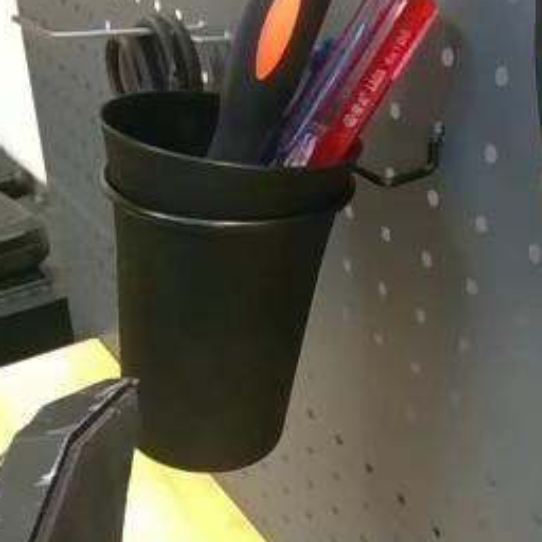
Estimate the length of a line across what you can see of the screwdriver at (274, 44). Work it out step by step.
Actual size: about 2.2 cm
Edge pixels: (238, 31), (308, 57)
Size in pixels = sqrt((308 - 238)^2 + (57 - 31)^2) = 75 px
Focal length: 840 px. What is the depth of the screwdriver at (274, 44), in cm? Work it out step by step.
Depth = focal length * actual size / size in pixels = 840 * 2.2 / 75 = 24.6 cm
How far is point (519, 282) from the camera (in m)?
0.27
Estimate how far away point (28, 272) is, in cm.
101.4
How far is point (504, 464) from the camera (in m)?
0.30
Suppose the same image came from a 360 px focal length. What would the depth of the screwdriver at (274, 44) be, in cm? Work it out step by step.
Depth = focal length * actual size / size in pixels = 360 * 2.2 / 75 = 10.6 cm
